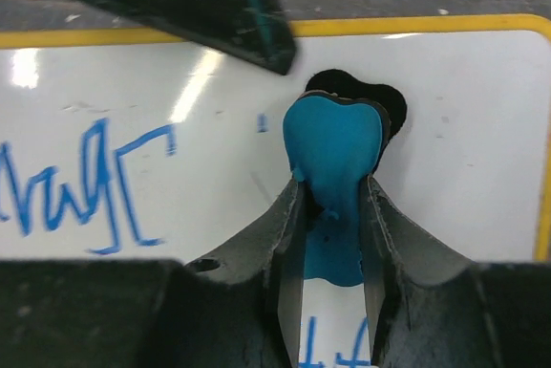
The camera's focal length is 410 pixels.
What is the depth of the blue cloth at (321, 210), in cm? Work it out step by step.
Real span: about 6.0 cm
Edges: (312, 278), (336, 103)
Apparent span = sqrt((336 - 312)^2 + (278 - 103)^2) = 177 px
Depth = focal length * real span / apparent span = 410 * 6.0 / 177 = 13.9 cm
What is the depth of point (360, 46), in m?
0.16
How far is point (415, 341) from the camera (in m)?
0.05
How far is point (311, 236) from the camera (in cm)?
13.8
